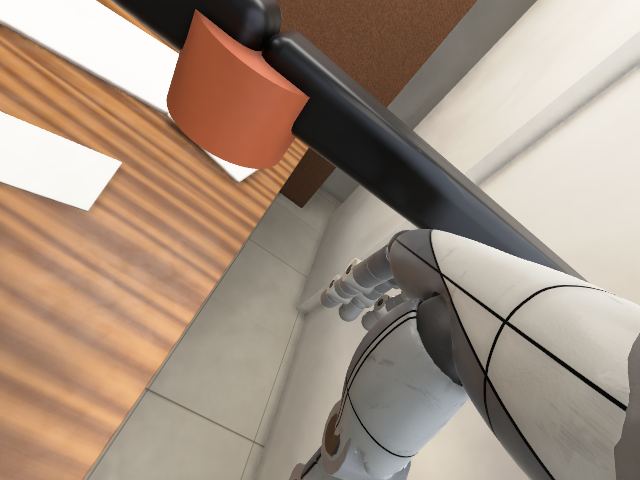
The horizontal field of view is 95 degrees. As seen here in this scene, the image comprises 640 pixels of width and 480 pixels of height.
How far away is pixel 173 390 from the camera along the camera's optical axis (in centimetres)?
110.6

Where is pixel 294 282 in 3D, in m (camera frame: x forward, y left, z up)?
(1.765, 0.152, -0.254)

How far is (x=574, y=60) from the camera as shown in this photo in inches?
33.37

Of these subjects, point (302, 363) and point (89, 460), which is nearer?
point (89, 460)

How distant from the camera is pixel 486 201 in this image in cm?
18.9

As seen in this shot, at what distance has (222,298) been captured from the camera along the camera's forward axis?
143.6 centimetres

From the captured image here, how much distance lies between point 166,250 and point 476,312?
641 mm

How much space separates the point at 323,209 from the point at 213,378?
151.6 cm

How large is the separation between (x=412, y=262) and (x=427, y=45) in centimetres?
174.7

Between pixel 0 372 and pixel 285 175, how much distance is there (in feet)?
2.627

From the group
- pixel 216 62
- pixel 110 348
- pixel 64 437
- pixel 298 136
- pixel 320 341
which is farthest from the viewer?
pixel 320 341

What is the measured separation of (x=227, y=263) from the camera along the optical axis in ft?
2.205

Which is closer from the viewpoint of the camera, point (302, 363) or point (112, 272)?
point (112, 272)

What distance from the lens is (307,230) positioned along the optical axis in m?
2.123

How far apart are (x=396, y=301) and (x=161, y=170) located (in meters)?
0.708

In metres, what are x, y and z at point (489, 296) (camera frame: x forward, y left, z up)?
(0.068, -0.039, -0.013)

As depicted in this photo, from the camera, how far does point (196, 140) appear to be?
0.525ft

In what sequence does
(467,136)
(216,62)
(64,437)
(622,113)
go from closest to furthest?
(216,62), (64,437), (622,113), (467,136)

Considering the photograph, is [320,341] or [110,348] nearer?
[110,348]

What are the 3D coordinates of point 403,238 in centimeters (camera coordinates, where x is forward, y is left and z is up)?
(12.5, -3.5, 0.1)

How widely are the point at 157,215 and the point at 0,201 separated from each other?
0.232 m

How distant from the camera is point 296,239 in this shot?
1.998 metres

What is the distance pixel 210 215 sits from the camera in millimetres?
724
